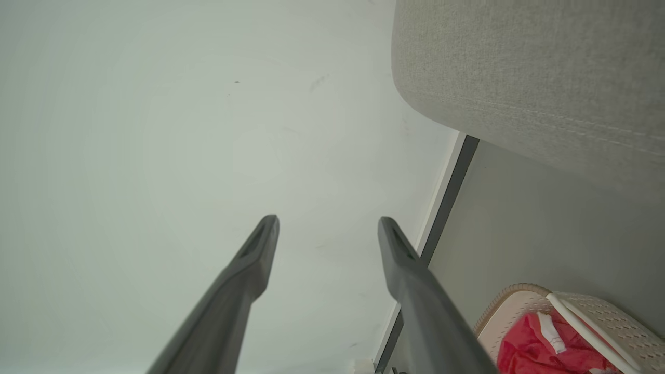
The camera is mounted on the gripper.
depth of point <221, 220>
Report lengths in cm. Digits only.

65.8

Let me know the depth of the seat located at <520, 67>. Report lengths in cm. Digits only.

16.5

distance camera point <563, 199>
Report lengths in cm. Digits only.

43.4

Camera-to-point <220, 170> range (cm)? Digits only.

59.5

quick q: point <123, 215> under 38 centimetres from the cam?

Nope

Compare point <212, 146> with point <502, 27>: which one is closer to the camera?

point <502, 27>

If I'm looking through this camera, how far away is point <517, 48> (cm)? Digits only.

16.3

